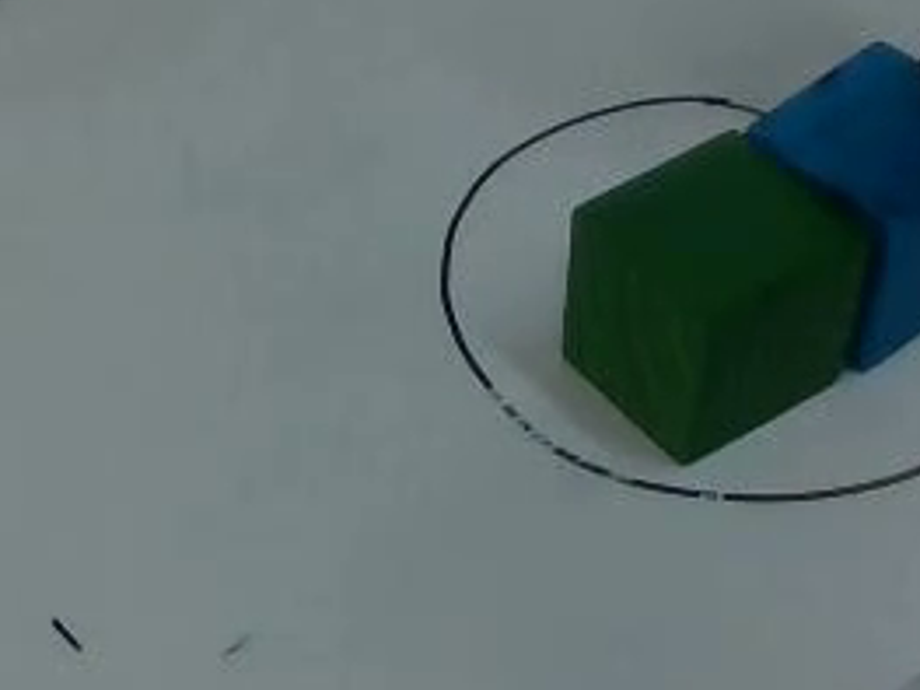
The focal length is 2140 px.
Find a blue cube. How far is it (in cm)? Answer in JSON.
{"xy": [883, 138], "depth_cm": 51.7}
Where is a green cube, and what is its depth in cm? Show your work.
Pixel: (718, 271)
Edge pixels: (572, 366), (863, 221)
Span in the image = √((863 − 572)² + (366 − 221)²) = 325 px
Real span ≈ 7.7 cm
Distance = focal length × real span ÷ span in the image = 2140 × 7.7 ÷ 325 = 50.7 cm
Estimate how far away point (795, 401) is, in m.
0.53
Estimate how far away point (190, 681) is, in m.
0.49
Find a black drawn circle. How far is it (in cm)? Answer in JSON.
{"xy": [907, 474], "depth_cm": 51.9}
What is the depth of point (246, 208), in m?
0.60
